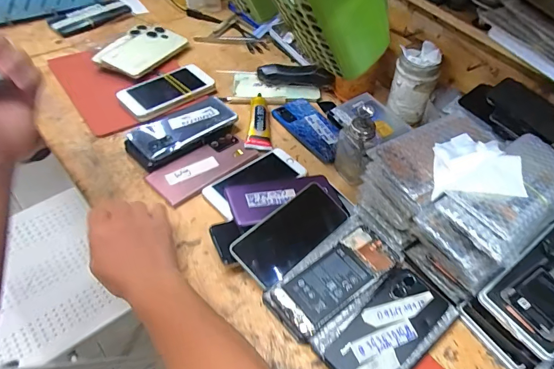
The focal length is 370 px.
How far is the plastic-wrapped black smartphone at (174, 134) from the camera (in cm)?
61.7
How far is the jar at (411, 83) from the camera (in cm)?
66.1
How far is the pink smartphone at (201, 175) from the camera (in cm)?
58.7
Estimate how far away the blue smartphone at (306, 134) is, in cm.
67.3
